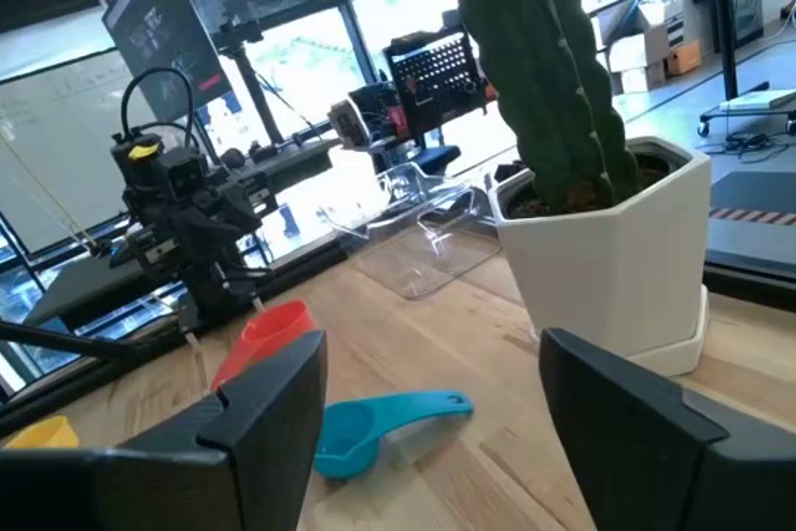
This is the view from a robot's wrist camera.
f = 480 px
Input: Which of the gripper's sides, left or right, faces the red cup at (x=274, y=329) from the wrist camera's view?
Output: left
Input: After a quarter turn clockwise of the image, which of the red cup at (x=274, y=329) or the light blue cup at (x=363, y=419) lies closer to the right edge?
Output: the red cup
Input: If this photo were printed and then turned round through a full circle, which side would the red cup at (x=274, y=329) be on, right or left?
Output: left
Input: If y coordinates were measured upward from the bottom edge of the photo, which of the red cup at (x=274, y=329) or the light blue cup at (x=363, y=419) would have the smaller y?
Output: the light blue cup
